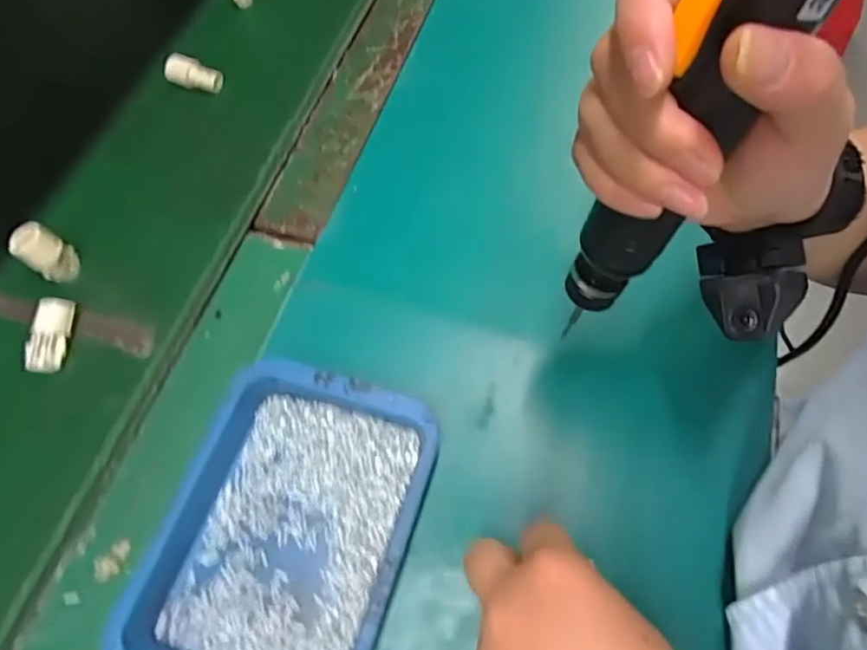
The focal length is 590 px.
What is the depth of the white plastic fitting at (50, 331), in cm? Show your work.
Edges: (60, 298), (39, 374)
Physical span: about 4.9 cm
Span in the image = sqrt((60 - 39)^2 + (374 - 298)^2) = 79 px
Distance from the camera = focal length * physical span / span in the image = 590 * 4.9 / 79 = 36.6 cm
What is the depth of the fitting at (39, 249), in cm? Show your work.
Edges: (12, 231), (78, 276)
Physical span: about 5.3 cm
Span in the image = sqrt((78 - 12)^2 + (276 - 231)^2) = 80 px
Distance from the camera = focal length * physical span / span in the image = 590 * 5.3 / 80 = 39.1 cm
